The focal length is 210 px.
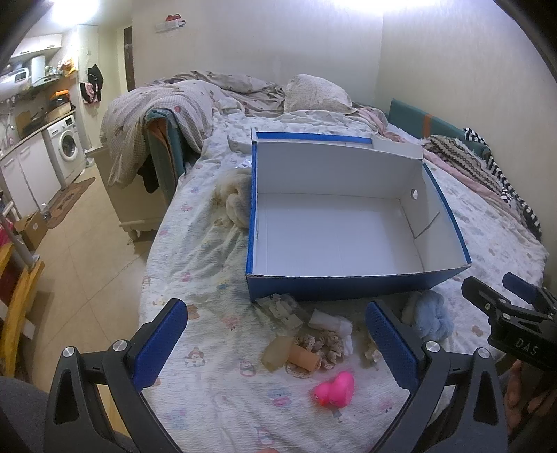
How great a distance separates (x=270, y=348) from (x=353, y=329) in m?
0.123

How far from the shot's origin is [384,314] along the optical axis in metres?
0.089

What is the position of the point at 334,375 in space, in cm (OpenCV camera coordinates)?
(7.4, 17.7, 22.7)

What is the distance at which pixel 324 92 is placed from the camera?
1067 millimetres

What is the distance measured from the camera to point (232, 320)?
0.278m

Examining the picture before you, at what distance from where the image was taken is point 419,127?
3.597 ft

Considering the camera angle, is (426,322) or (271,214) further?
(271,214)

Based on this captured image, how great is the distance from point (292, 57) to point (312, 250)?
1718mm

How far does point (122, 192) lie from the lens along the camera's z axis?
781 mm

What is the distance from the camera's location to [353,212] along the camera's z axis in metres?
0.414

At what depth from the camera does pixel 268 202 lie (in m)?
0.417

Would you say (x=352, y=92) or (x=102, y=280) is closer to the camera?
(x=102, y=280)

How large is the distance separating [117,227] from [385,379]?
1508 millimetres

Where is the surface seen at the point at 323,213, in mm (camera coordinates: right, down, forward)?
(92, -46, 409)

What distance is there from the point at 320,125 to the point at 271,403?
3.437 ft

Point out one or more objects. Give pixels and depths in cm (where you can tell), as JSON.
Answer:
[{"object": "fluffy light-blue scrunchie", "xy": [430, 319], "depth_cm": 23.9}, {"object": "pink rubber duck", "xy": [336, 383], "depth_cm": 19.5}, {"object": "cream plush", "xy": [236, 202], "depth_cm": 38.6}, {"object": "bunched duvet", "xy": [187, 104], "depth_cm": 50.4}, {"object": "empty blue box", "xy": [348, 289], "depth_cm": 25.9}, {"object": "tiled floor", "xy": [87, 251]}]

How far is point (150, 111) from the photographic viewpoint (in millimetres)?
416

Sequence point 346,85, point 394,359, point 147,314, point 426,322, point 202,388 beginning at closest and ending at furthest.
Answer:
1. point 394,359
2. point 202,388
3. point 426,322
4. point 147,314
5. point 346,85
